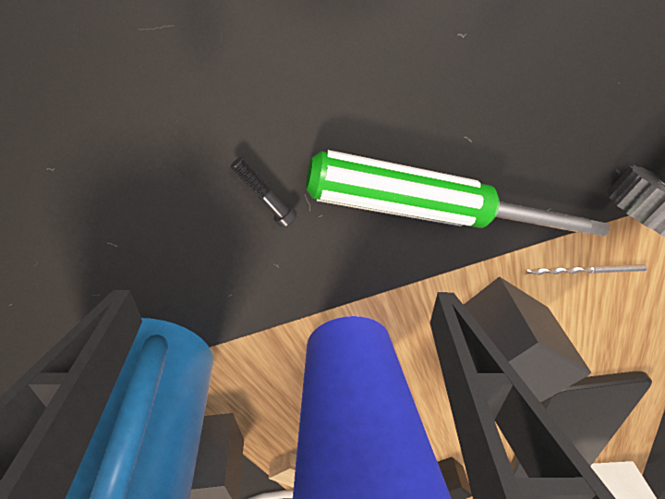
Q: How far does the screwdriver at <423, 194> lie from the point of view of this shot in centimeters?
A: Close to 15 cm.
Q: How far does the camera sit from the bolt at <264, 193> in centimeters?
A: It's 16 cm away.
Q: distance from camera to the block at <528, 338> in centimeters?
A: Estimated at 18 cm.
Q: camera to the phone at <594, 410> distance pls
Use centimeters.
A: 29 cm.
Q: How much distance separates the camera from the spot at pixel <88, 180> in centimeters?
A: The depth is 15 cm.
Q: The mug at <165, 425> to the bolt at <264, 193>, how far in centimeters?
A: Looks like 11 cm.
Q: Determine whether the mug at <165, 425> is positioned at a distance of less than 30 cm from the camera.
A: Yes
Q: Ranking the spot at pixel <309, 383> and the cup at <360, 420> by distance from the camera, which comes out farther?
A: The spot at pixel <309, 383> lies farther out.
